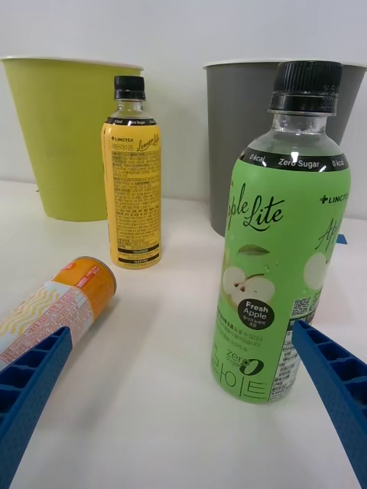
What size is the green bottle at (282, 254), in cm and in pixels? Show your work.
Actual size ≈ 20.4 cm
Opposite edges: (266, 403), (304, 61)
Apparent size = √((304 − 266)² + (403 − 61)²) = 344 px
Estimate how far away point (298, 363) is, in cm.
19.9
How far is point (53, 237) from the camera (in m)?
0.43
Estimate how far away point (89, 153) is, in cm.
43.7
